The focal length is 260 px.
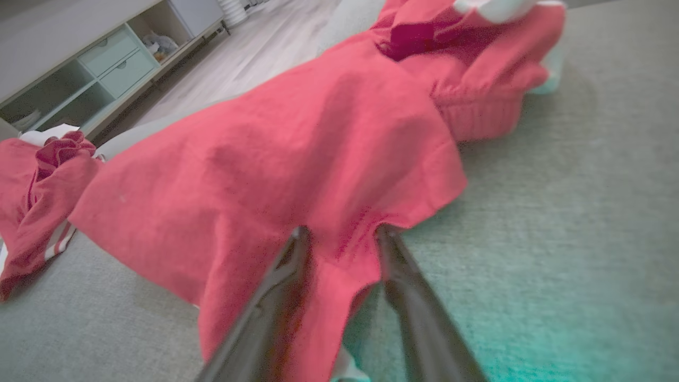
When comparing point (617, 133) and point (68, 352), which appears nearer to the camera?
point (617, 133)

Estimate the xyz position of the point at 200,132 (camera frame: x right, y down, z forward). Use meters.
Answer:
(-0.056, -0.032, 0.104)

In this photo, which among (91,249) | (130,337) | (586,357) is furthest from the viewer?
(91,249)

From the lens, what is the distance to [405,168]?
0.10m

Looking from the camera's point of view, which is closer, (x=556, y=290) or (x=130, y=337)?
(x=556, y=290)

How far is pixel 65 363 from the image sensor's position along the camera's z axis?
136mm

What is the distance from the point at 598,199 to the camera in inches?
3.48

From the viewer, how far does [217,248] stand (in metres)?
0.10

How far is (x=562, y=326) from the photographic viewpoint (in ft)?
0.24

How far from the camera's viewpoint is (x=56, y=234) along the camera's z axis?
212 mm

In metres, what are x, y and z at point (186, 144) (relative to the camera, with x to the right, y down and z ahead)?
(-0.061, -0.027, 0.103)

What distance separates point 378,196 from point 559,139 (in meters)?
0.08

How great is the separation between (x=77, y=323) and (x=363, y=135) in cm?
20.0

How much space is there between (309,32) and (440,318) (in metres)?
1.97

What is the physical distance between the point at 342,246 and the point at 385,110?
2.16 inches

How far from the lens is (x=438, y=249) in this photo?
9.8 cm

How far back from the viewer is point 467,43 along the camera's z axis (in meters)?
0.11

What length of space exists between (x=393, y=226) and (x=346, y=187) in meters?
0.02

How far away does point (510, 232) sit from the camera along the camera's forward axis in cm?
9.3

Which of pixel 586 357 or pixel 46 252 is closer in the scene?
pixel 586 357

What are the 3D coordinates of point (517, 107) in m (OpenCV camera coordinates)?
(0.063, -0.038, 0.092)

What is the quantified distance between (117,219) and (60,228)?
17.2cm

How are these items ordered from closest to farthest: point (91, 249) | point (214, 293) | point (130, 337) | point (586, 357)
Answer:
1. point (586, 357)
2. point (214, 293)
3. point (130, 337)
4. point (91, 249)
